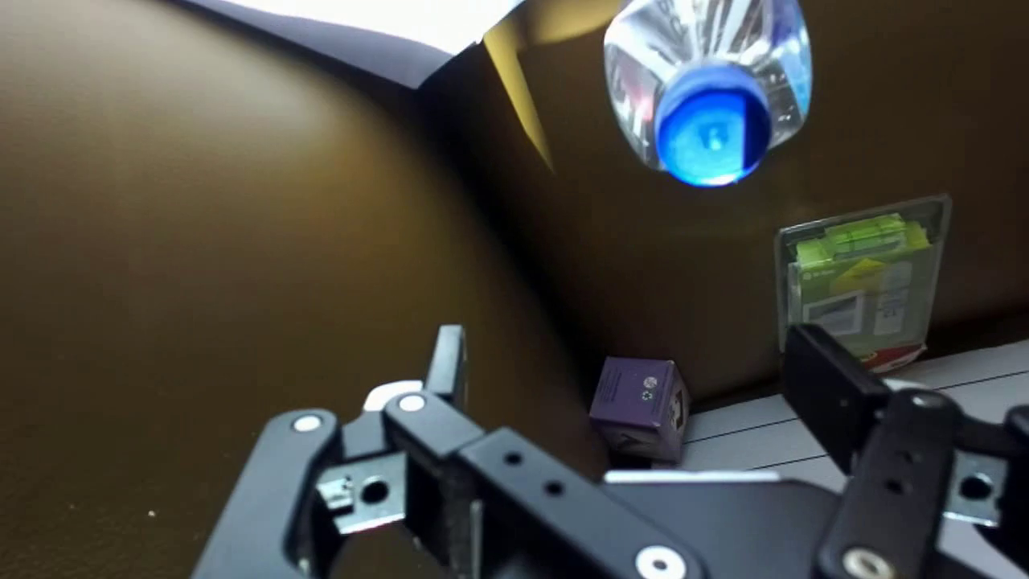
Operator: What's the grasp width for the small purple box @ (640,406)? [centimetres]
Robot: about 8.4 centimeters
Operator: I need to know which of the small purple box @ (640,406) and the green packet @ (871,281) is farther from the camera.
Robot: the small purple box
